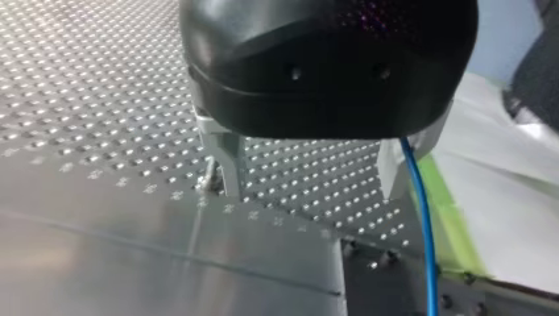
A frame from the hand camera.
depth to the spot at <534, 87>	79.3 centimeters
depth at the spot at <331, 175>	38.7 centimeters
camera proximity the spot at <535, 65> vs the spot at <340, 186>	the spot at <340, 186>
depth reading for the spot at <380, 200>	37.8 centimeters
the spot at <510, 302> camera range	32.8 centimeters
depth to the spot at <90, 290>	22.4 centimeters
